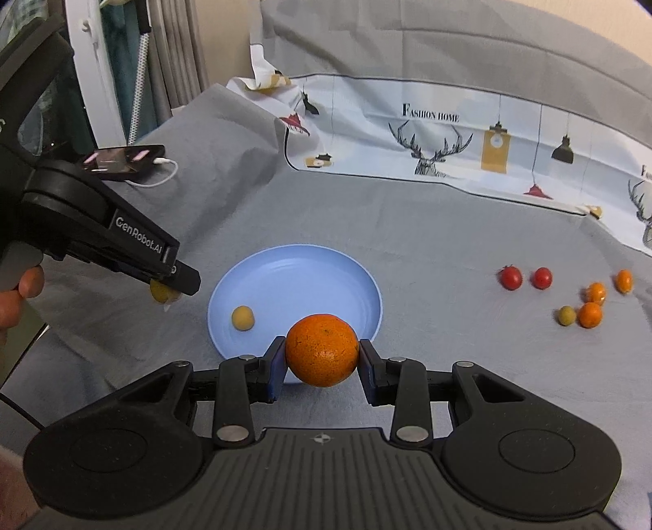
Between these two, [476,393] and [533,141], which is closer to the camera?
[476,393]

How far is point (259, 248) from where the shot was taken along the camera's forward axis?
0.438 m

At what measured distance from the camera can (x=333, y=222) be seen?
482mm

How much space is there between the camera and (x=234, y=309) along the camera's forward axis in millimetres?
335

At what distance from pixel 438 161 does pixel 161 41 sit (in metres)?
0.791

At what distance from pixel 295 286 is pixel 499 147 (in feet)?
1.752

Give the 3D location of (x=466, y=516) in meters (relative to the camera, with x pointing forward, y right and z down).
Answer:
(0.033, 0.023, 0.039)

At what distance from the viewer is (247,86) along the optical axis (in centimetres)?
49.7

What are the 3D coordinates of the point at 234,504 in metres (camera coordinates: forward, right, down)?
(0.037, -0.014, 0.037)

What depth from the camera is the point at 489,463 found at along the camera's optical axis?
0.143 feet

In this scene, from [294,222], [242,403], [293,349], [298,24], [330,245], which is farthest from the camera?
[298,24]

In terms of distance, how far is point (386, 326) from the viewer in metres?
0.340

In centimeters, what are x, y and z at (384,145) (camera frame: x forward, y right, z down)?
(63.8, 13.5, -29.0)

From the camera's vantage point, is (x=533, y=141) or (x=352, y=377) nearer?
(x=352, y=377)

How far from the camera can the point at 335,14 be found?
19.62 inches

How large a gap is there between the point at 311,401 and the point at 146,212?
0.294 meters

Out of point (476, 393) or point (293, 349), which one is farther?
point (293, 349)

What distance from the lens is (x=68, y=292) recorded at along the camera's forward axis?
0.784 ft

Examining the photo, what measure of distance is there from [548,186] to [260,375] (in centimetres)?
69.5

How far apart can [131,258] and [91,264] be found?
22.7cm

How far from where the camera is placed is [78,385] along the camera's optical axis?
0.218m

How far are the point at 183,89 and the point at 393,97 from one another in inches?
26.94

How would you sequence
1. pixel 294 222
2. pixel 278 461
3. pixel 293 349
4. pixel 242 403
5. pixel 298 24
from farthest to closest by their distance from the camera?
1. pixel 298 24
2. pixel 294 222
3. pixel 293 349
4. pixel 242 403
5. pixel 278 461
